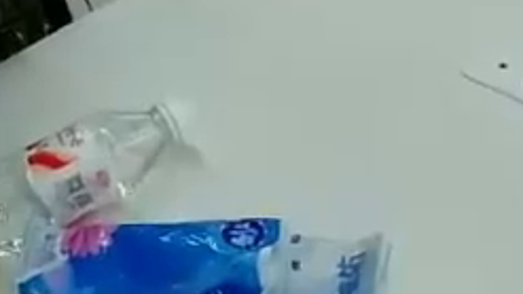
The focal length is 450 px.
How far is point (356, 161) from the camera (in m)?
0.29
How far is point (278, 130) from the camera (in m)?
0.33
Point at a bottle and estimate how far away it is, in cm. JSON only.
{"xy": [87, 166], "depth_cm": 27.1}
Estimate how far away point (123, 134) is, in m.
0.29
